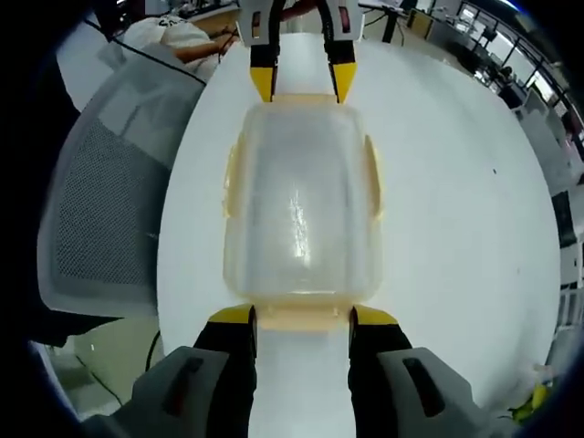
Which is the more faraway one, the spot at (276,177) or the spot at (192,172)?
1. the spot at (276,177)
2. the spot at (192,172)
Answer: 2
Depth estimate for the spot at (461,245), please.
1. 2.8 inches
2. 4.7 inches
3. 7.8 inches
4. 13.1 inches
Answer: 3
How much further from the camera does the spot at (418,202) appear to be than the spot at (409,364)?
1. 6.7 inches
2. 9.5 inches
3. 13.6 inches
4. 4.7 inches
Answer: 1
Camera-wise, the spot at (358,71) or the spot at (199,369), which is closer?
1. the spot at (199,369)
2. the spot at (358,71)
Answer: 1
Roughly how far is the spot at (461,245) from the spot at (418,202) in the actual scene?
1. 1.9 inches
2. 3.7 inches
Answer: 2
Estimate the real-world distance between the spot at (199,369) and the spot at (409,364).
1. 2.9 inches
2. 29.1 inches
3. 6.3 inches
4. 13.6 inches
Answer: 1
